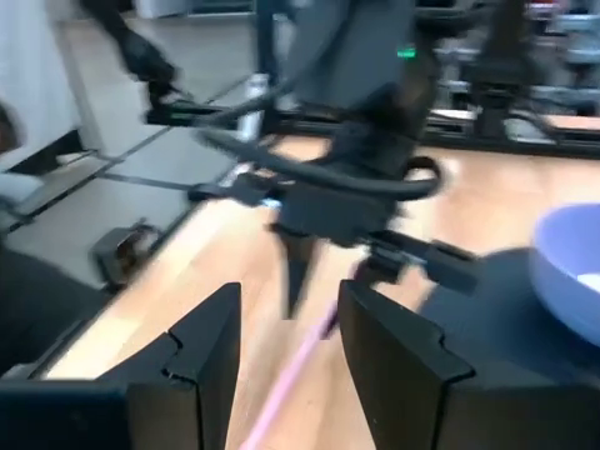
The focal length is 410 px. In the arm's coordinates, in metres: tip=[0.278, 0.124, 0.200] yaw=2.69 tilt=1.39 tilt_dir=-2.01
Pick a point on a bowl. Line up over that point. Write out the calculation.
Bowl: pixel (598, 275)
Spot straight below the gripper: below the picture
Offset right in the picture: about 0.277 m
Offset up in the picture: about 0.192 m
Picture right, in the arm's axes = (cos(yaw), sin(yaw)) = (cos(2.69), sin(2.69)) = (-0.900, 0.436)
Picture up, in the arm's axes = (-sin(yaw), cos(yaw)) = (-0.436, -0.900)
Move = offset right * picture right + offset up * picture up = 0.277 * (-0.900, 0.436) + 0.192 * (-0.436, -0.900) = (-0.333, -0.052) m
New position = tip + move = (0.278, 0.124) + (-0.333, -0.052) = (-0.055, 0.072) m
Distance to move = sqrt((-0.333)^2 + (-0.052)^2) = 0.337 m
Lined up before the move (within 0.02 m)? 0.337 >= 0.02, so no
